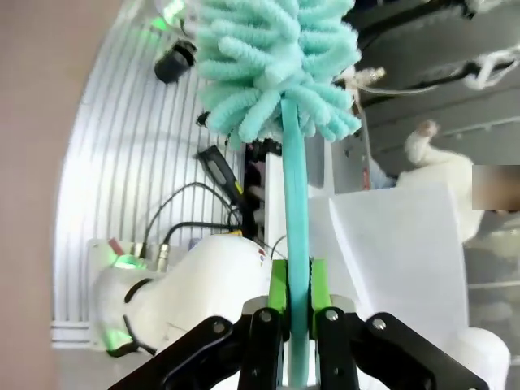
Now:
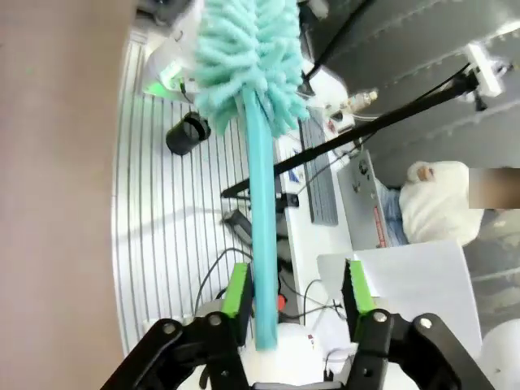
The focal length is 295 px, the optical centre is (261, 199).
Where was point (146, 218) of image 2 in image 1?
[115, 134]
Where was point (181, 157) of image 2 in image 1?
[166, 85]
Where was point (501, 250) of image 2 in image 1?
[495, 263]
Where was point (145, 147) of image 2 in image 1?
[132, 69]
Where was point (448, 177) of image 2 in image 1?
[451, 172]
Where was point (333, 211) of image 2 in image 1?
[320, 171]
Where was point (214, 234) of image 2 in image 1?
[185, 165]
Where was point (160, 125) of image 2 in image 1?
[152, 54]
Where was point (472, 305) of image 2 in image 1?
[460, 278]
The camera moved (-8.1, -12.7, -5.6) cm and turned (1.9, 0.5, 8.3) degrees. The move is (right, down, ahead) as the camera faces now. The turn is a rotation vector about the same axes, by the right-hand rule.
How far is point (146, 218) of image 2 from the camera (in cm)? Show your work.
In image 1: (115, 134)
Lens distortion: too large to triangulate
Depth ≈ 66.6 cm
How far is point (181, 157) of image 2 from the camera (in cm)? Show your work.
In image 1: (166, 85)
Lens distortion: too large to triangulate
Depth ≈ 78.1 cm
